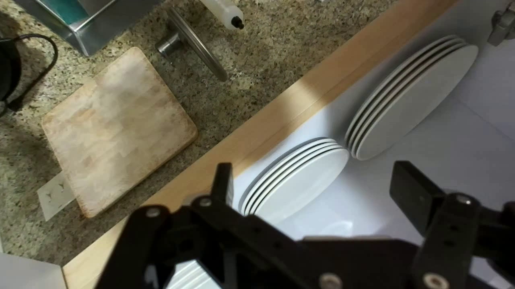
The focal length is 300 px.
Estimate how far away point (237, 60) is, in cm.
83.9
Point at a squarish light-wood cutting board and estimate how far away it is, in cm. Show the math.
Location: (121, 128)
Opposite edges: (63, 171), (169, 88)
Apparent size = √((169 − 63)² + (171 − 88)²) = 135 px
Real size ≈ 36.1 cm
Distance = focal length × real size ÷ apparent size = 300 × 36.1 ÷ 135 = 80.2 cm
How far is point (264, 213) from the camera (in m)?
0.515
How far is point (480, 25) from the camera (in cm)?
47.1
